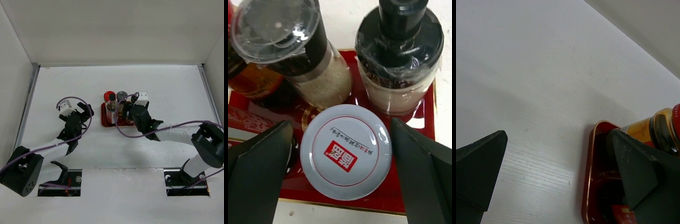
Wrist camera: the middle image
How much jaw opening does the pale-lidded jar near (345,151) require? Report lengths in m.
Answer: Roughly 0.060m.
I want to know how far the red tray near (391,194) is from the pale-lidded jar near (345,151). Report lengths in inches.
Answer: Roughly 4.2in.
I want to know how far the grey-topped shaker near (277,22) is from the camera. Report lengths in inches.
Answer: Roughly 5.2in.
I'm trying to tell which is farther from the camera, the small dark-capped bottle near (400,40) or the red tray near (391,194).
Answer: The red tray.
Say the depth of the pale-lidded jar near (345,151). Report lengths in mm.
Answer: Roughly 138mm.
